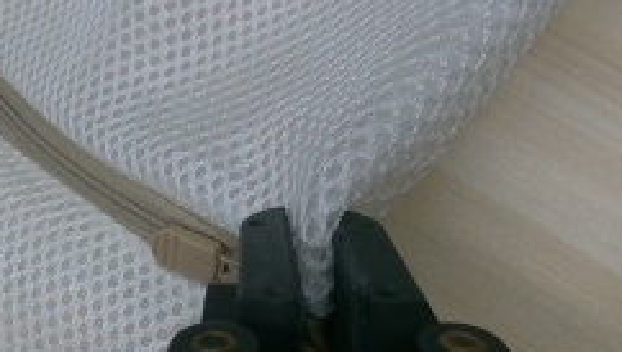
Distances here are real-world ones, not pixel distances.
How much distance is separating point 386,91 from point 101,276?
83 millimetres

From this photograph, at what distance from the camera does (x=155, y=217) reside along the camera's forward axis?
0.136m

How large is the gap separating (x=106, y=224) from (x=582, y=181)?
4.94 inches

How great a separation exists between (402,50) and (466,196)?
2.21 inches

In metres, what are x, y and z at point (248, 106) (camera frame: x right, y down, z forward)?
(-0.015, -0.016, 0.134)

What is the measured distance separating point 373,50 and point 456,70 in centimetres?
2.4

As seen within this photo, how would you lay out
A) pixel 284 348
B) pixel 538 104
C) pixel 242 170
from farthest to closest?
1. pixel 538 104
2. pixel 242 170
3. pixel 284 348

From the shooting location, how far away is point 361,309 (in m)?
0.073

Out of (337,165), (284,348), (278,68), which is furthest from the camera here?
(278,68)

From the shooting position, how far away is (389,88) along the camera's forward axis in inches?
4.06

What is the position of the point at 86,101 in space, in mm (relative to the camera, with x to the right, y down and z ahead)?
(-64, -21, 154)

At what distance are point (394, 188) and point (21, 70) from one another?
0.408ft

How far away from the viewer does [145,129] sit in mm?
141

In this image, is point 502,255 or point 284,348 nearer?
point 284,348

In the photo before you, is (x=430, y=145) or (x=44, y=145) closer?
(x=430, y=145)

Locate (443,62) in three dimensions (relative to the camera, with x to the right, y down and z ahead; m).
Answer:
(0.023, -0.020, 0.102)

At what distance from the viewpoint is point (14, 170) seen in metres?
0.157

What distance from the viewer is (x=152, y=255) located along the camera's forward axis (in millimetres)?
134

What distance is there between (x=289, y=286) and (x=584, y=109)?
11.8 cm

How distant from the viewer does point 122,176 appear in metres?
0.143

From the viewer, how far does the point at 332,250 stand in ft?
0.302

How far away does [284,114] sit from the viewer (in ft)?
0.406

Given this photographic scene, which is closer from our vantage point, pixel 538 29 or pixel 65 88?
pixel 538 29
